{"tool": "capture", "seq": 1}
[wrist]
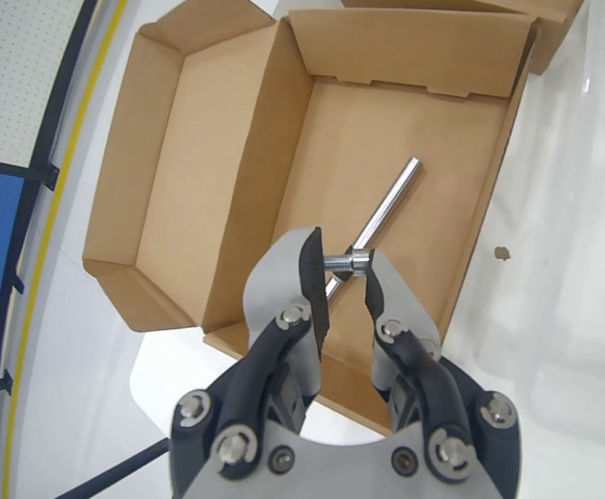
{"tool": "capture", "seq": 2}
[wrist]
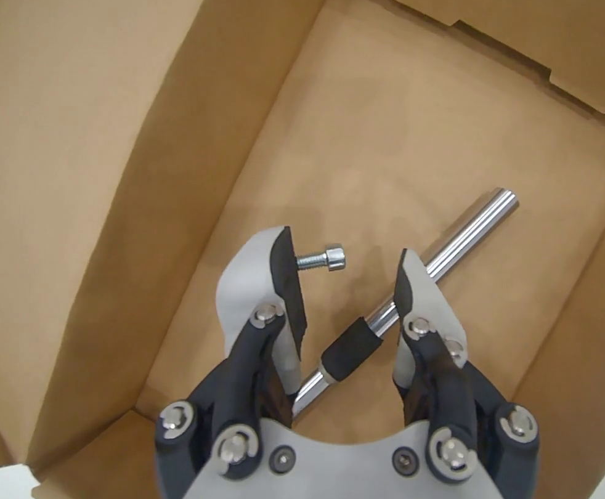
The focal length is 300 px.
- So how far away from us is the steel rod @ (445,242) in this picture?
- 16 cm
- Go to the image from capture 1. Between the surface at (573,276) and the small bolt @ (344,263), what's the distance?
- 21 cm
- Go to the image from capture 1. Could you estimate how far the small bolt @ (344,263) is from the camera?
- 13 cm
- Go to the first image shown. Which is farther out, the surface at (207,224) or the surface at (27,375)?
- the surface at (27,375)
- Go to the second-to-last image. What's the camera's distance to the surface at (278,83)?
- 29 cm
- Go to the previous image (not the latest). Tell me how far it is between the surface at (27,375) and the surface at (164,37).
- 225 cm
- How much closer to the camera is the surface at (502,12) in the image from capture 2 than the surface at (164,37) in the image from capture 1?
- 21 cm
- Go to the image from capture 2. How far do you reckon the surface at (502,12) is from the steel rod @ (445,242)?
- 12 cm
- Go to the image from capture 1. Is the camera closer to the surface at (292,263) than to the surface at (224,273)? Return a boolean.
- true
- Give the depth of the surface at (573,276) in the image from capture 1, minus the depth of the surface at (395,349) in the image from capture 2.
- 4 cm
